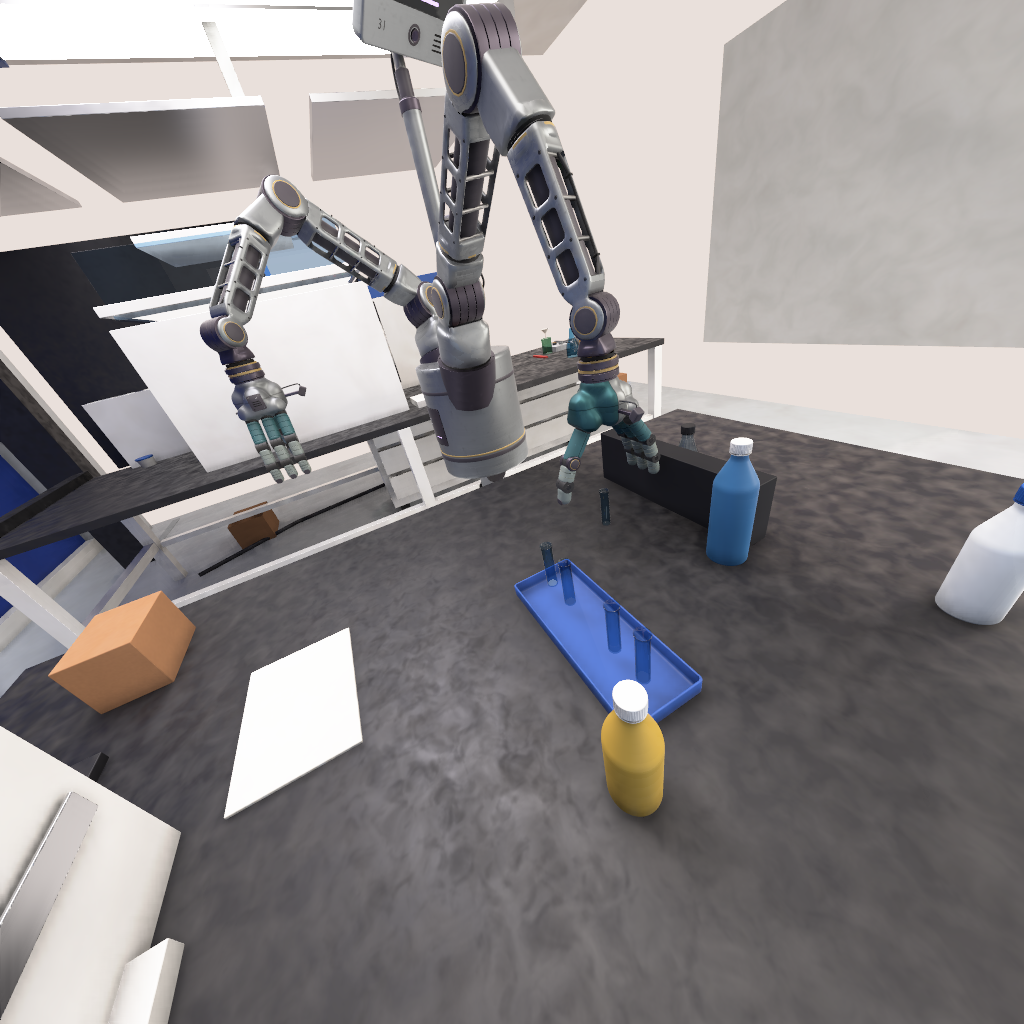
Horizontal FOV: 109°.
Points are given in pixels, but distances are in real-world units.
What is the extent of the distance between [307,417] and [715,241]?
20.739ft

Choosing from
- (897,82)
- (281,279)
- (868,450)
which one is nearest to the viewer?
(868,450)

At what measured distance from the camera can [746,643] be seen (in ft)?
1.97

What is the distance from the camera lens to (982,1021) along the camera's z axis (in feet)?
0.95

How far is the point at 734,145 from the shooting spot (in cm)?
470.4

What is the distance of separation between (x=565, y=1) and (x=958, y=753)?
5.14 m

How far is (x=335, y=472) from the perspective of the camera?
13.669 feet

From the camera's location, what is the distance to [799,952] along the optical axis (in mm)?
335

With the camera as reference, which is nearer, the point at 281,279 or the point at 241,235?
the point at 241,235

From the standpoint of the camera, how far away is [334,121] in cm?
184.7

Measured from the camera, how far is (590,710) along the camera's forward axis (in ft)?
1.83

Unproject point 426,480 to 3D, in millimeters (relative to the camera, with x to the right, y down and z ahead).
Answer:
(-528, -195, 2249)

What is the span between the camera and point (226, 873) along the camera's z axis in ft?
1.55

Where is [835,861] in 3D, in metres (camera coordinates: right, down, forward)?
(0.336, 0.363, 0.378)

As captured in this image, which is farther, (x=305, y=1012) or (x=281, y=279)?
(x=281, y=279)

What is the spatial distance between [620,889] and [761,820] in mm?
178

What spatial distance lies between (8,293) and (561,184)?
3.20m

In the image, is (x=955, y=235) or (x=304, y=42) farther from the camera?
(x=955, y=235)

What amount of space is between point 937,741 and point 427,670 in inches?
28.15

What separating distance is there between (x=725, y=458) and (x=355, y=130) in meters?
2.58

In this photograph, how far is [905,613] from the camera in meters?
0.59

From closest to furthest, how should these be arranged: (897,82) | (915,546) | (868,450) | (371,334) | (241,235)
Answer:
1. (915,546)
2. (241,235)
3. (868,450)
4. (371,334)
5. (897,82)

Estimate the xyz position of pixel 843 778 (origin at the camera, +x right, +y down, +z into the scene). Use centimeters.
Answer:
(39.4, 31.6, 43.2)
